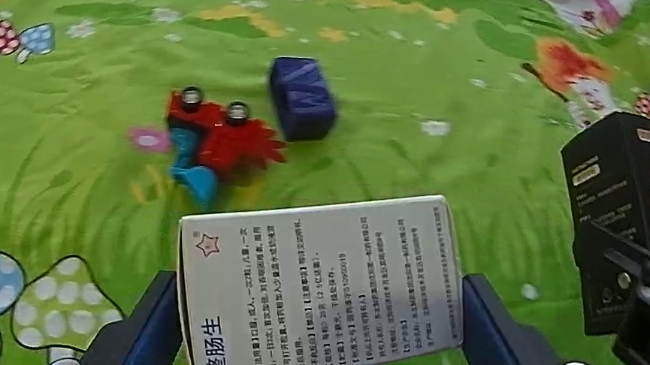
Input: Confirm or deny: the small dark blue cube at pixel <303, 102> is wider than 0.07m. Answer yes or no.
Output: No
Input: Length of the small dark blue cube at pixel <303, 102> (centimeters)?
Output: 5cm
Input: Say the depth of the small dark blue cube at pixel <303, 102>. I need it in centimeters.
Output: 26cm
